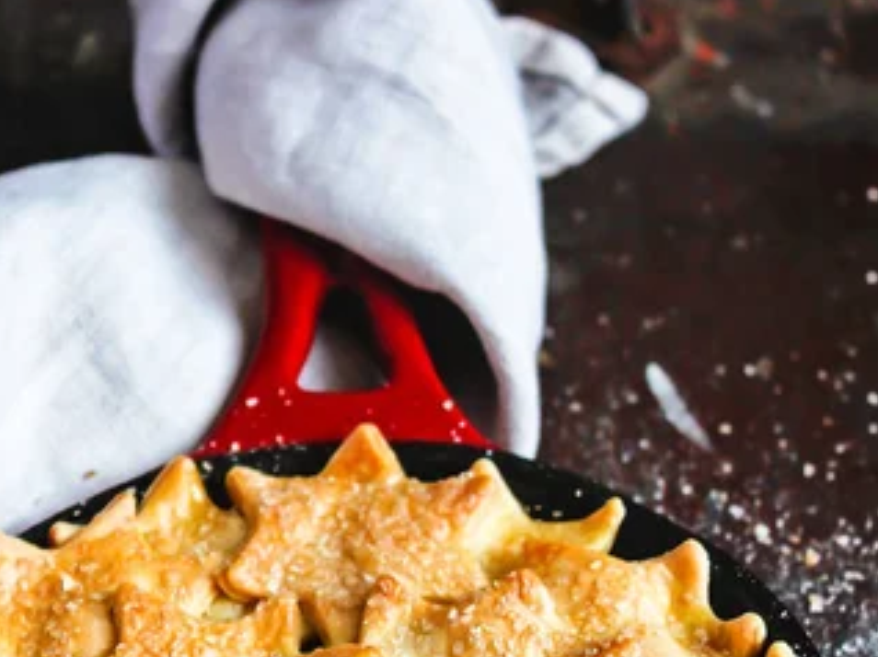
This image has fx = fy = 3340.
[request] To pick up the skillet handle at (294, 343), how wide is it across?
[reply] approximately 6.8 centimeters
